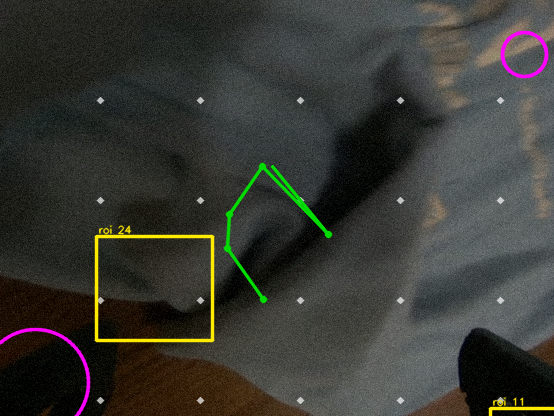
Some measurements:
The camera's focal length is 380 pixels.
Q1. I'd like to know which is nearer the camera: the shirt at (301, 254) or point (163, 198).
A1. Point (163, 198).

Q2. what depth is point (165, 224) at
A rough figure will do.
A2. 0.14m.

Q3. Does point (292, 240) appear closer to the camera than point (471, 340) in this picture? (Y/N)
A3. N.

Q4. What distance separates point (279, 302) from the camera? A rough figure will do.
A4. 0.16m.

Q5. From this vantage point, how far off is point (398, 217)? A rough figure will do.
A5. 0.17m.

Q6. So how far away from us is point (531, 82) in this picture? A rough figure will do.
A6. 0.16m.

